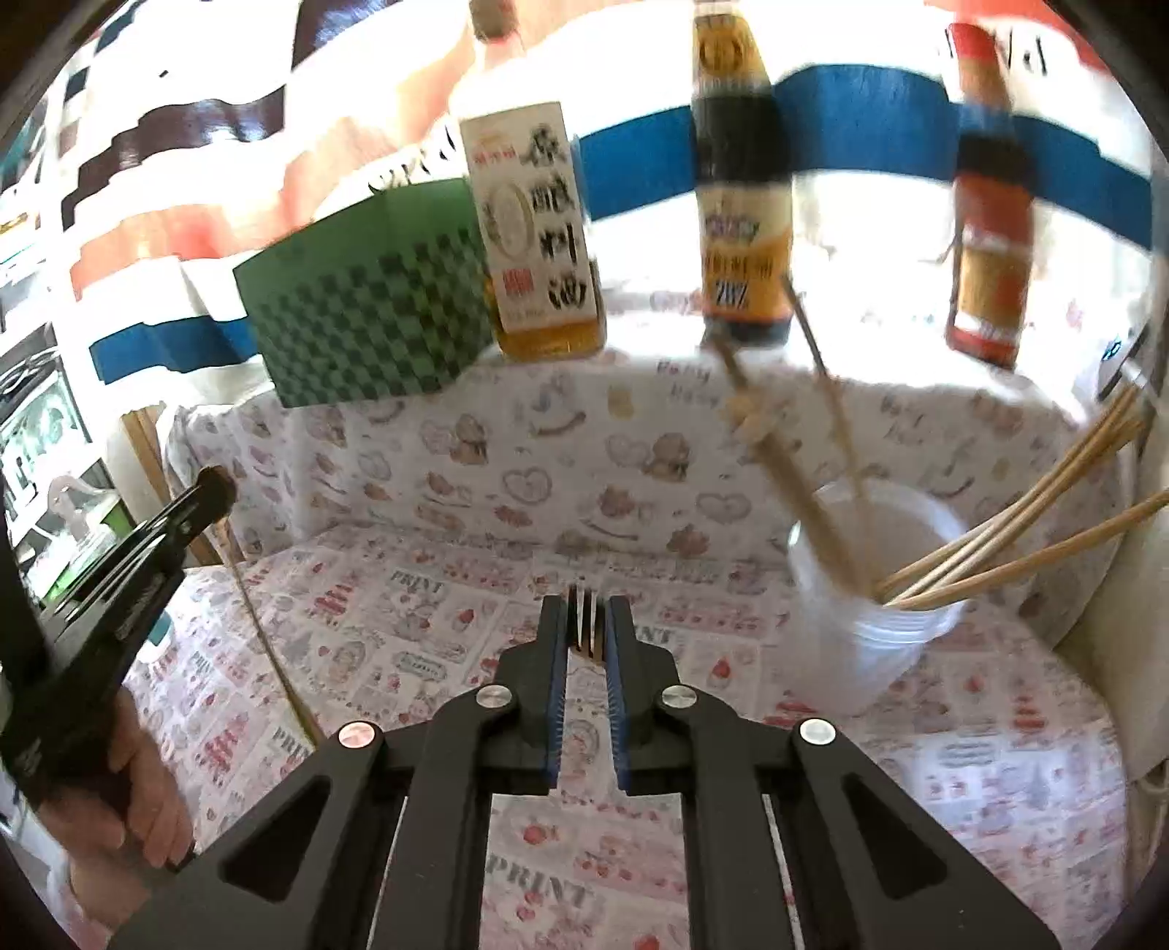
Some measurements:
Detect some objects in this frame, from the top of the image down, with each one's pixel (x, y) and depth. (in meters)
green checkered basket: [382, 294]; 0.223 m
cooking wine bottle: [544, 300]; 0.246 m
clear plastic cup: [844, 650]; 0.166 m

